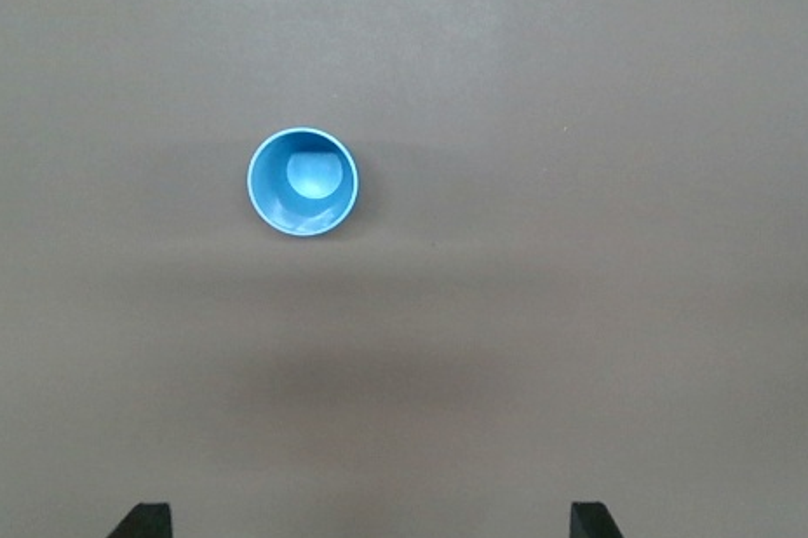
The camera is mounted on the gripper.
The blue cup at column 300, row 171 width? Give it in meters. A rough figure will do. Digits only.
0.09
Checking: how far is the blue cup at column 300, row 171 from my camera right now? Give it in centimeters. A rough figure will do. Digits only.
58
